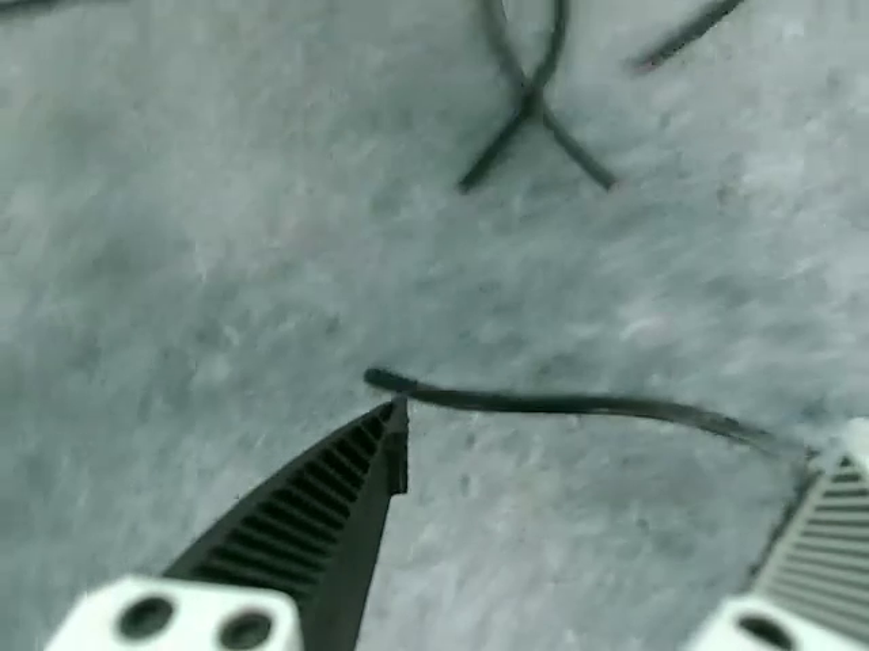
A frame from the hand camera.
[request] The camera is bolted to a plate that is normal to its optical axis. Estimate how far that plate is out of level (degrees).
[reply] 9°
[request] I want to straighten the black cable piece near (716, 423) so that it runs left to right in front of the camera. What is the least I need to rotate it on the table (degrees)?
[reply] 7°
